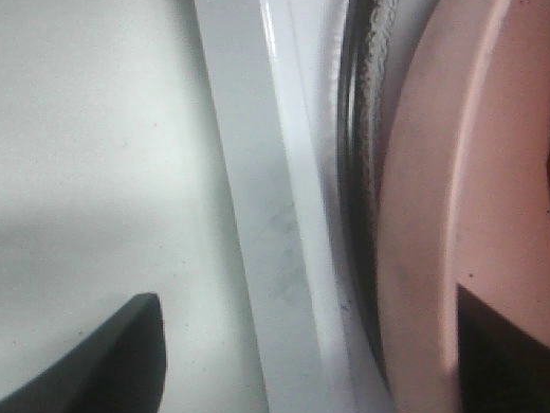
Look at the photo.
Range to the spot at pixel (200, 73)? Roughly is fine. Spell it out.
fifteen centimetres
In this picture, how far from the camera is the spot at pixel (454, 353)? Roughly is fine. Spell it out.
ten centimetres
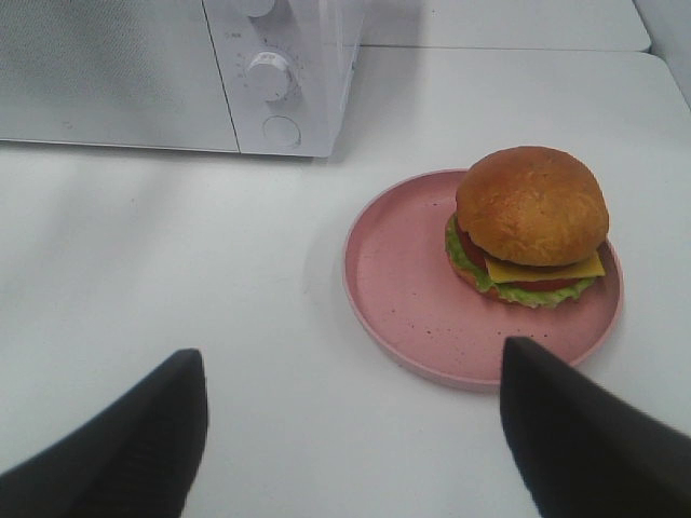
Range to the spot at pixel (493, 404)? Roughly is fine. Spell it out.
thirty-eight centimetres
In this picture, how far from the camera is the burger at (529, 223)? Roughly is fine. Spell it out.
thirty-seven centimetres
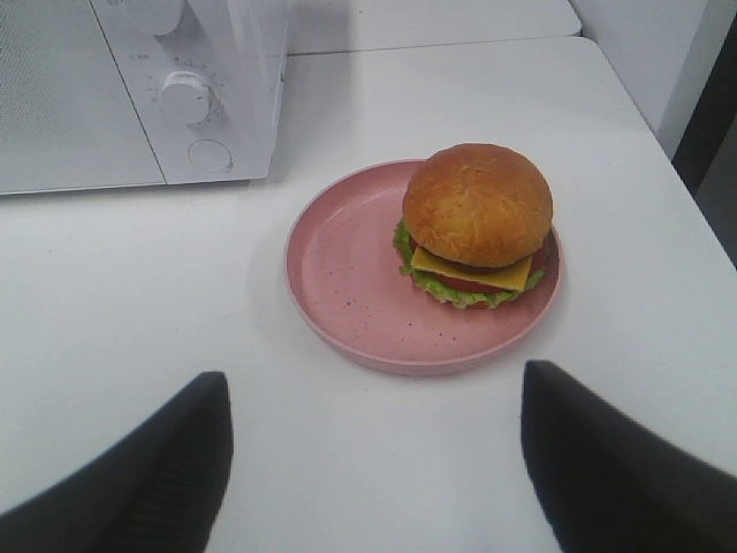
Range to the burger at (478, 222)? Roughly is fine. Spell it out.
thirty-six centimetres
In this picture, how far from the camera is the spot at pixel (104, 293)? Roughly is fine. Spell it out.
forty-six centimetres
